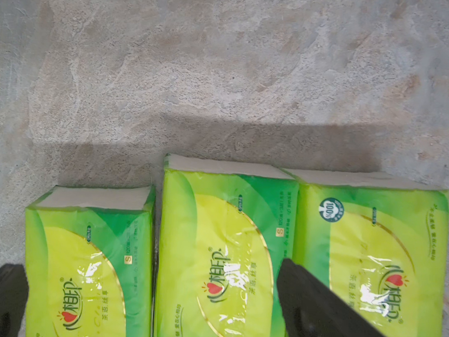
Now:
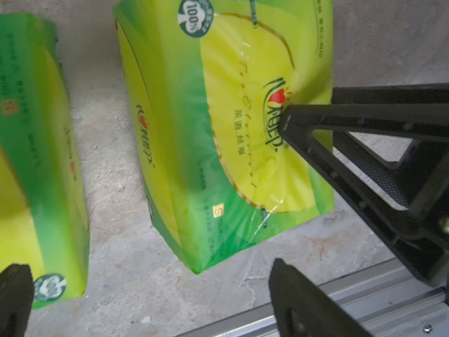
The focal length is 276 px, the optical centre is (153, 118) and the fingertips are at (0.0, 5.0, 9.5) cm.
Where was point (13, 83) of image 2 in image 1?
[285, 219]
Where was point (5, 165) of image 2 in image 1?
[270, 265]
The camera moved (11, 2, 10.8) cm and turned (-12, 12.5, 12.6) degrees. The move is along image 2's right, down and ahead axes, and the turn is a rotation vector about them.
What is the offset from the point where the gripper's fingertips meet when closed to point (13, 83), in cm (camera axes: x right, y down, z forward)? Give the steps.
Match in image 1: (285, 219)
Lens distortion: small
Corrected for the turn = (285, 219) rotated by (12, -12.5, -12.6) degrees = (224, 131)
Disparity in x = 224 - 13 = 211 px
Pixels from centre = 224 - 153 = 71 px
Depth = (focal length * move right - pixels from centre * move ahead) / disparity = (276 * 11 - 71 * 10.8) / 211 = (3036 - 766.8) / 211 = 2269.2 / 211 = 10.8 cm
Right of the camera = (x - centre x) * depth / focal length = (13 - 153) * 10.8 / 276 = -5.5 cm
Down from the camera = (y - centre y) * depth / focal length = (83 - 118) * 10.8 / 276 = -1.4 cm
Offset = (right, down, depth) - fingertips = (-5.5, -1.4, 10.8) - (0.0, 5.0, 9.5) = (-5.5, -6.4, 1.3) cm
Between the fingers? no
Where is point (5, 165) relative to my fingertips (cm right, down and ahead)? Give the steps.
Match in image 1: (270, 265)
Lens distortion: small
Corrected for the turn = (270, 265) rotated by (12, -12.5, -12.6) degrees = (217, 172)
Disparity in x = 217 - 5 = 212 px
Pixels from centre = 217 - 153 = 64 px
Depth = (focal length * move right - pixels from centre * move ahead) / disparity = (276 * 11 - 64 * 10.8) / 212 = (3036 - 691.2) / 212 = 2344.8 / 212 = 11.1 cm
Right of the camera = (x - centre x) * depth / focal length = (5 - 153) * 11.1 / 276 = -6.0 cm
Down from the camera = (y - centre y) * depth / focal length = (165 - 118) * 11.1 / 276 = 1.9 cm
Offset = (right, down, depth) - fingertips = (-6.0, 1.9, 11.1) - (0.0, 5.0, 9.5) = (-6.0, -3.1, 1.6) cm
Between the fingers? no
